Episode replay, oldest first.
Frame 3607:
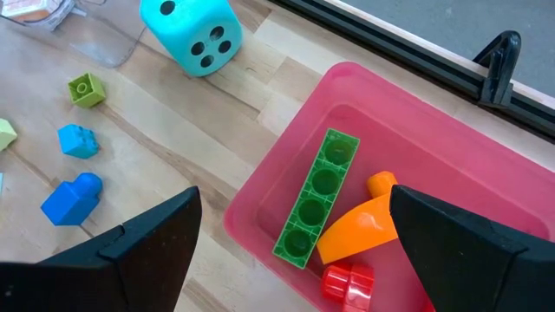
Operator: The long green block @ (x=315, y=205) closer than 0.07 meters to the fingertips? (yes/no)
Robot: no
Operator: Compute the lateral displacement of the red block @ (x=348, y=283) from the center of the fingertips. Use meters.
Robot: 0.044 right
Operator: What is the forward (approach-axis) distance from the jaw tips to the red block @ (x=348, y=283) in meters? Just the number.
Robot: 0.070
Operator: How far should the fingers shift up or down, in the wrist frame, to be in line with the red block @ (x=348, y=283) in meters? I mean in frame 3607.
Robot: 0.112 down
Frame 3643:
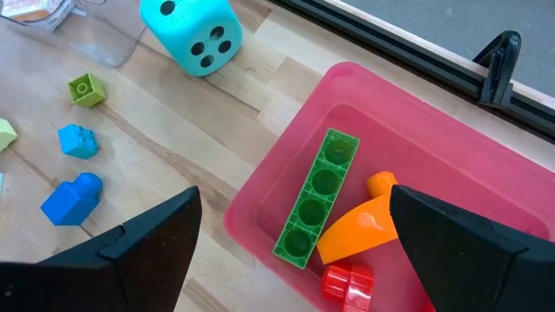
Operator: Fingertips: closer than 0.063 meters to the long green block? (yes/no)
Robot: no
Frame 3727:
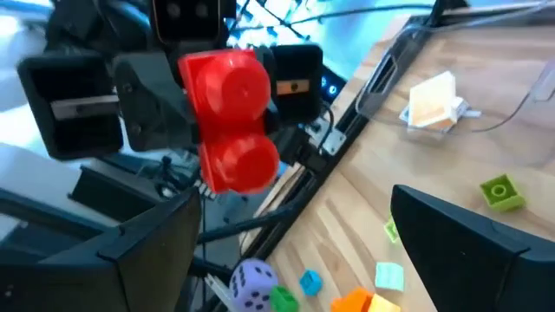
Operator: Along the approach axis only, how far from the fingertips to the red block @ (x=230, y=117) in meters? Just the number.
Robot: 0.014
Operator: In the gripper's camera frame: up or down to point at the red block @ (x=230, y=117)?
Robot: up
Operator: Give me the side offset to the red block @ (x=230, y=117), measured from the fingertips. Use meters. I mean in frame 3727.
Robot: 0.029 left
